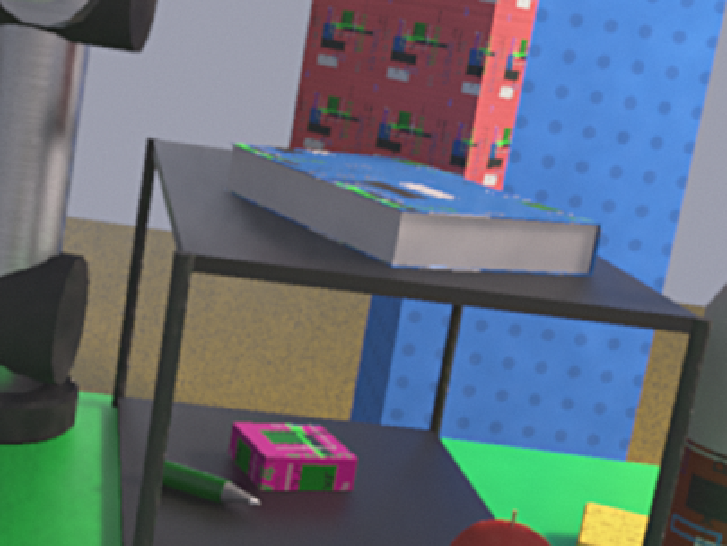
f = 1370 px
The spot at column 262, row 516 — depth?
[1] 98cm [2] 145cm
[1] 98cm
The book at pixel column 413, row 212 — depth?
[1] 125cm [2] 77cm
[2] 77cm
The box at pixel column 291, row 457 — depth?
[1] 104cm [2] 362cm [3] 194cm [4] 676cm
[1] 104cm
